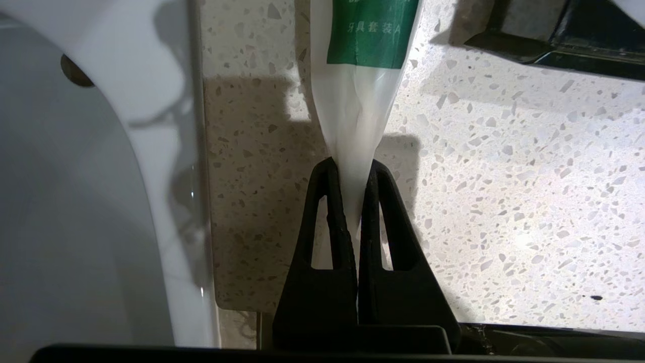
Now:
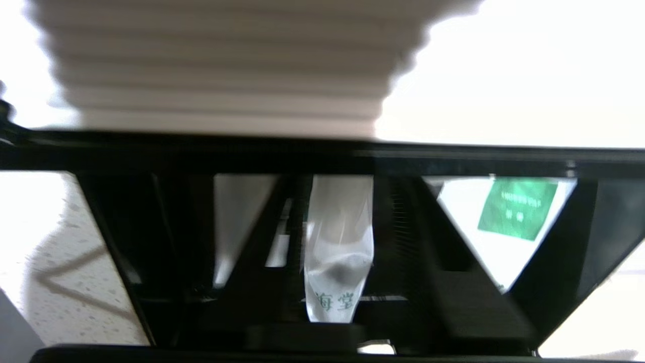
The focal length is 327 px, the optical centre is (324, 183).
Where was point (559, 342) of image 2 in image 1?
out of view
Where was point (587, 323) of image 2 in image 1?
out of view
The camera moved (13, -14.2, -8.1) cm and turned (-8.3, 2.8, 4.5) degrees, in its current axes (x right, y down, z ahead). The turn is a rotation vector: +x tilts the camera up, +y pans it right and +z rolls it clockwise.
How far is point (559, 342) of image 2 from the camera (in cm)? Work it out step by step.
Same point in image 1: out of view, so can't triangulate
Depth ~ 27.7 cm
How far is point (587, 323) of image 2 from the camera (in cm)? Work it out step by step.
Same point in image 1: out of view, so can't triangulate
Depth ~ 26.4 cm
